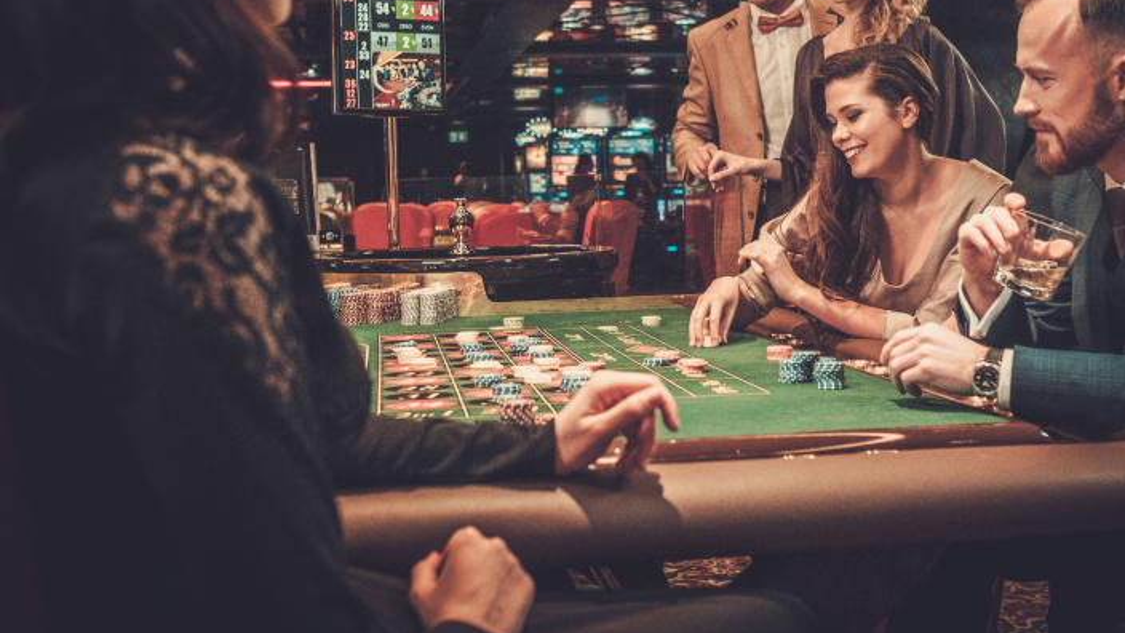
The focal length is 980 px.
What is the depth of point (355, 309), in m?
2.86
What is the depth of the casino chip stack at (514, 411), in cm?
148.4
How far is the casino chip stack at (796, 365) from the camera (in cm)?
188.8
